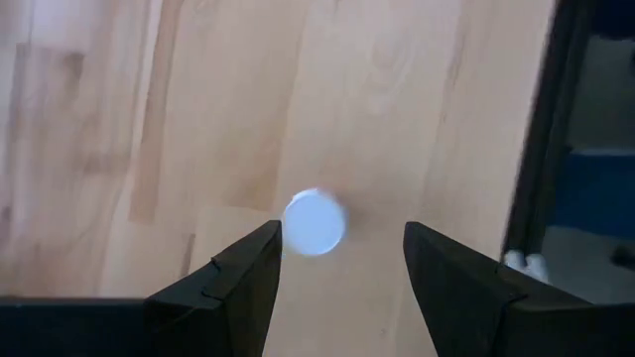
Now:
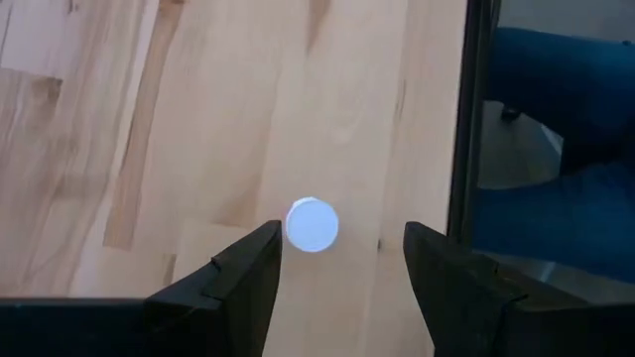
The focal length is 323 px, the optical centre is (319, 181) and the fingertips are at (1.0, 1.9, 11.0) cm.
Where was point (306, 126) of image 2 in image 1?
[332, 94]
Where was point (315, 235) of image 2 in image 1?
[317, 235]
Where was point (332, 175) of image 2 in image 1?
[363, 150]
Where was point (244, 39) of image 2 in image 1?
out of view
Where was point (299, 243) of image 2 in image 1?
[299, 245]
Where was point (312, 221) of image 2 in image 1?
[310, 218]
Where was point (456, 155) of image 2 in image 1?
[535, 121]
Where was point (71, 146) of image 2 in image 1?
[96, 122]
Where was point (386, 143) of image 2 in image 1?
[435, 110]
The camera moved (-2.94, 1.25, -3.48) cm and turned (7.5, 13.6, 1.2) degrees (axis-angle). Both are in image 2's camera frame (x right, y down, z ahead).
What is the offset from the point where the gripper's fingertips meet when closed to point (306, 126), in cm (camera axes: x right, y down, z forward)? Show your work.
Same point in image 1: (332, 94)
Lens distortion: small
With the camera's turn undone = (332, 94) rotated by (-7.5, -13.6, -1.2) degrees = (254, 138)
Disparity in x = 254 - 306 = -52 px
Pixels from centre = 254 - 319 = -65 px
Depth = (focal length * move right - pixels from centre * move ahead) / disparity = (323 * (-2.94) - (-65) * (-3.48)) / (-52) = (-949.62 - 226.2) / (-52) = -1175.82 / (-52) = 22.6 cm
Right of the camera = (x - centre x) * depth / focal length = (306 - 319) * 22.6 / 323 = -0.9 cm
Down from the camera = (y - centre y) * depth / focal length = (126 - 181) * 22.6 / 323 = -3.8 cm
Offset = (right, down, depth) - fingertips = (-0.9, -3.8, 22.6) - (1.0, 1.9, 11.0) = (-1.9, -5.7, 11.6) cm
Between the fingers? no
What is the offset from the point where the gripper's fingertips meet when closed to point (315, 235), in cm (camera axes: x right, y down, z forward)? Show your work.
Same point in image 1: (317, 235)
Lens distortion: small
With the camera's turn undone = (317, 235) rotated by (-7.5, -13.6, -1.2) degrees = (239, 283)
Disparity in x = 239 - 315 = -76 px
Pixels from centre = 239 - 319 = -80 px
Depth = (focal length * move right - pixels from centre * move ahead) / disparity = (323 * (-2.94) - (-80) * (-3.48)) / (-76) = (-949.62 - 278.4) / (-76) = -1228.02 / (-76) = 16.2 cm
Right of the camera = (x - centre x) * depth / focal length = (315 - 319) * 16.2 / 323 = -0.2 cm
Down from the camera = (y - centre y) * depth / focal length = (235 - 181) * 16.2 / 323 = 2.7 cm
Offset = (right, down, depth) - fingertips = (-0.2, 2.7, 16.2) - (1.0, 1.9, 11.0) = (-1.2, 0.8, 5.2) cm
Between the fingers? no
